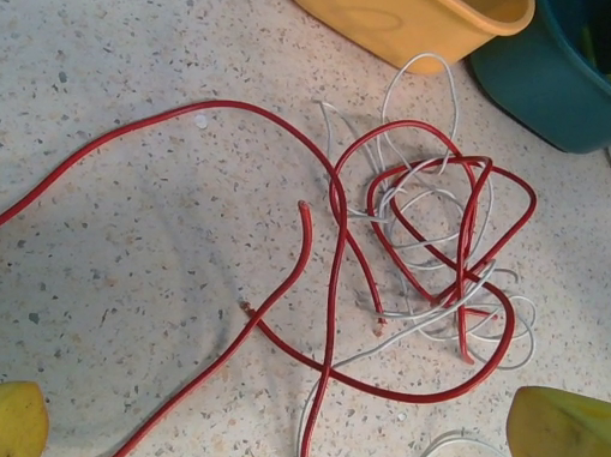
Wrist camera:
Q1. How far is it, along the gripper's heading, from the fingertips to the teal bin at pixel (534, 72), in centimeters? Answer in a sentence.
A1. Along the gripper's pointing direction, the teal bin at pixel (534, 72) lies ahead of the fingertips by 24.8 cm.

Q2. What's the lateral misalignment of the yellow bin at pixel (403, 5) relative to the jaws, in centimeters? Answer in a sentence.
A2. Centering the tool tip on the yellow bin at pixel (403, 5) calls for a sideways translation of 6.7 cm to the right.

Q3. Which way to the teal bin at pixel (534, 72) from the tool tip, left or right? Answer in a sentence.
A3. The teal bin at pixel (534, 72) is positioned to the gripper's right.

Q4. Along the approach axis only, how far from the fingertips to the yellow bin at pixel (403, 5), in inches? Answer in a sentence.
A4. Along where the gripper points, the separation between its tips and the yellow bin at pixel (403, 5) is 8.4 in.

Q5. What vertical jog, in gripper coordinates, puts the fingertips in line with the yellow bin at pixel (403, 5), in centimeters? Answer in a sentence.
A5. The up/down move of the end effector in its own frame that lines it up with the yellow bin at pixel (403, 5) is 7.2 cm up.

